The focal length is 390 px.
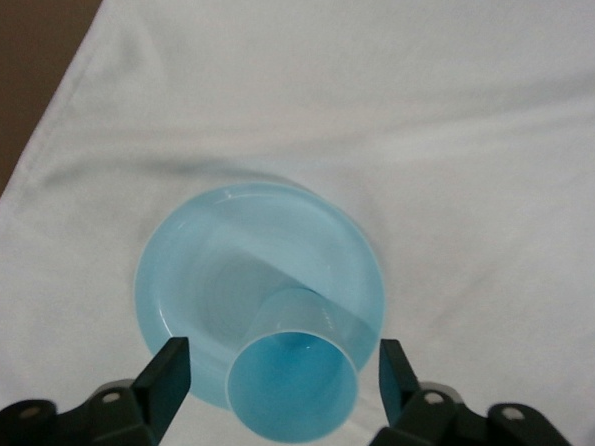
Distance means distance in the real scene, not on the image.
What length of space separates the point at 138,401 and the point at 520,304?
27.6 cm

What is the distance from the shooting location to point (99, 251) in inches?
11.58

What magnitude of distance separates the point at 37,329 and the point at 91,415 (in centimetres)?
25.9

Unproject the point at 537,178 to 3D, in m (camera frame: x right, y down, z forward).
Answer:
(0.168, -0.031, 0.265)

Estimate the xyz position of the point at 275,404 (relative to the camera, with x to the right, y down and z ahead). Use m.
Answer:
(-0.014, 0.114, 0.244)

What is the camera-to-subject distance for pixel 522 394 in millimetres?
305

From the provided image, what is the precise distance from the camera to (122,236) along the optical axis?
0.952ft

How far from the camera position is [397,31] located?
0.816 feet

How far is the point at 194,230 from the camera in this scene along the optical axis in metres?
0.282

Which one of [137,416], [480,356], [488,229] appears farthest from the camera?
[480,356]

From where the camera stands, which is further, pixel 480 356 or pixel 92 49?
pixel 480 356

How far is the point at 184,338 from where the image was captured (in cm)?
15.8

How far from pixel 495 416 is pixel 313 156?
0.200 meters

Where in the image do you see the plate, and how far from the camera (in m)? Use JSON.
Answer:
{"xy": [200, 267], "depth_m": 0.289}

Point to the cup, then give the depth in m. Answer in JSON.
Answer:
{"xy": [292, 390], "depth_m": 0.256}

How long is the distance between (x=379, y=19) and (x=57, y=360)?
354 millimetres

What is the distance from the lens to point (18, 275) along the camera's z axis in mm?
302

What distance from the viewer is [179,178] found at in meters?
0.278

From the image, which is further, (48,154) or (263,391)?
(48,154)
